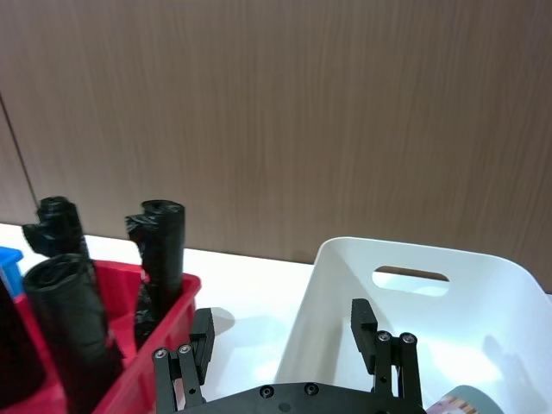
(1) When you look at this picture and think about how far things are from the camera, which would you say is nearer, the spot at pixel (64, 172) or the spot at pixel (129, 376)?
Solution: The spot at pixel (129, 376).
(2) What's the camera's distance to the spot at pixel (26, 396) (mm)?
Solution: 318 millimeters.
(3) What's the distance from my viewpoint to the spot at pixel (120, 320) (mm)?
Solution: 421 millimeters.
